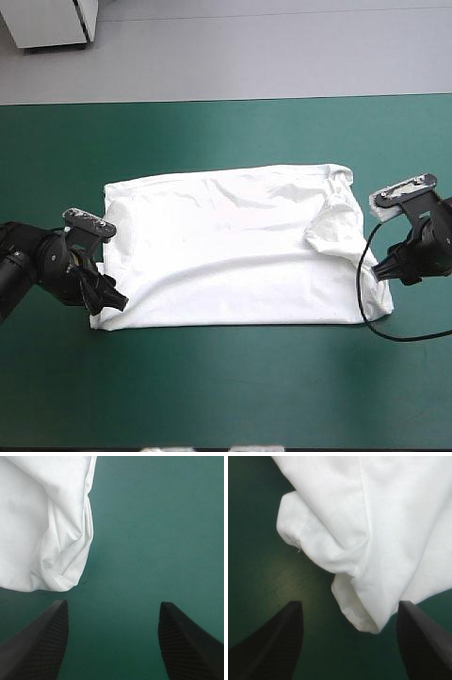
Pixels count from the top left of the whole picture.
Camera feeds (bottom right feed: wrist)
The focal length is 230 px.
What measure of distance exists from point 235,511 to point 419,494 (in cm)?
14.7

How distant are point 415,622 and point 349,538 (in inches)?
2.92

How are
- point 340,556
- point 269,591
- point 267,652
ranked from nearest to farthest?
point 267,652, point 340,556, point 269,591

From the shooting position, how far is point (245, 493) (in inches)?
7.47

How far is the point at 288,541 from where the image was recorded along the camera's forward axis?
0.17 metres

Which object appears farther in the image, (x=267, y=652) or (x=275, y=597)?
(x=275, y=597)

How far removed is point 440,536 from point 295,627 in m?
0.13

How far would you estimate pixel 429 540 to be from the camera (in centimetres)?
17.4

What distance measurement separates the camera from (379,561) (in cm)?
15.6

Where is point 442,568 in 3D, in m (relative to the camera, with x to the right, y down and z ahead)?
(0.078, 0.000, 0.174)

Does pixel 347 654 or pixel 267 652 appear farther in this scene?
pixel 347 654

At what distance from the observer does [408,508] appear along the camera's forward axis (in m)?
0.16

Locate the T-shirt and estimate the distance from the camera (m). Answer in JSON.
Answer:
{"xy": [360, 615], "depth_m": 0.178}

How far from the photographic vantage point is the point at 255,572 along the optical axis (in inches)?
7.83

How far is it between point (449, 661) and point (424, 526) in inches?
4.50

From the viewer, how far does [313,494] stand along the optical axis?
0.15m

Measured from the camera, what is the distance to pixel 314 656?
0.673 feet

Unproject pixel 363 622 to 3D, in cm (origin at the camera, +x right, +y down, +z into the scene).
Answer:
(1.8, 4.2, 17.9)
